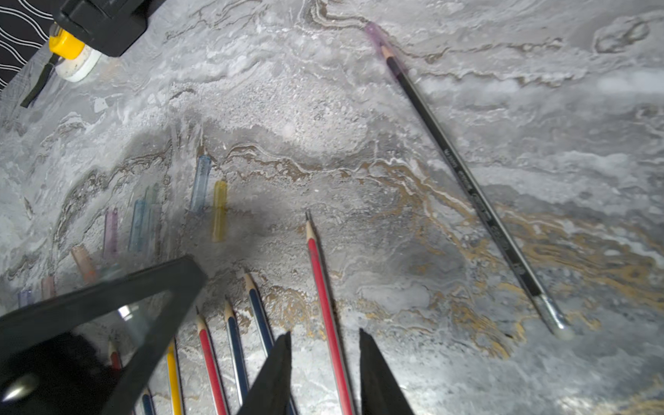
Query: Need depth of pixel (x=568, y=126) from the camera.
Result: around 133 millimeters
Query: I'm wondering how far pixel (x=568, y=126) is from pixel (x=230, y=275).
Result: around 233 millimeters
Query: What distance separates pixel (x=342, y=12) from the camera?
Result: around 201 millimeters
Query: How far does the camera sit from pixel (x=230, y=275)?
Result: around 204 millimeters
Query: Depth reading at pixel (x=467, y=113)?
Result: around 153 millimeters
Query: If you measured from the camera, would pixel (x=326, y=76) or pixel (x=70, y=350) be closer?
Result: pixel (x=70, y=350)
